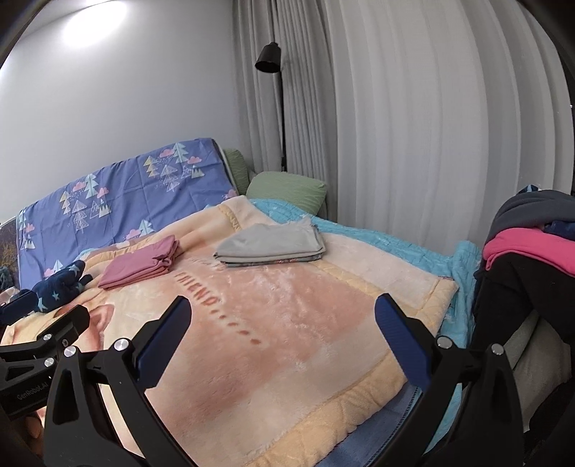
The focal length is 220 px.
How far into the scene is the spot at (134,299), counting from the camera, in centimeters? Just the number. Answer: 37.5
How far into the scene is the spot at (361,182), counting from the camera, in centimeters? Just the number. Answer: 96.8
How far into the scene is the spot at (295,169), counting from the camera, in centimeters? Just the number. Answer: 124.6
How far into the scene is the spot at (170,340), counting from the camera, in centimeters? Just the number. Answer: 8.2
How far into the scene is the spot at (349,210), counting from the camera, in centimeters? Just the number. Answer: 108.1
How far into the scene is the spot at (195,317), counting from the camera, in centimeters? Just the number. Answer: 31.9
